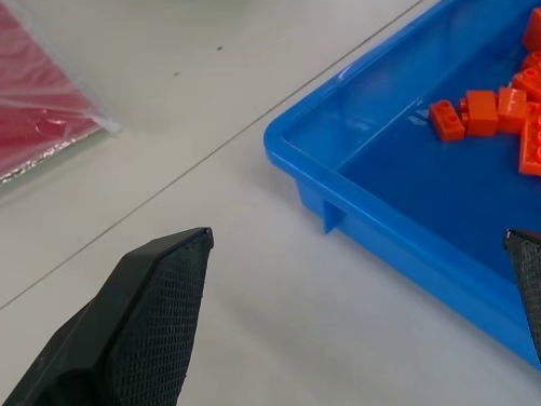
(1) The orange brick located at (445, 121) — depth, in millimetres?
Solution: The depth is 273mm.
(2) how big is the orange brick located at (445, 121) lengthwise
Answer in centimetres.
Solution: About 2.9cm, I think.
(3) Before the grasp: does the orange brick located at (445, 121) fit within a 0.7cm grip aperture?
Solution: nope
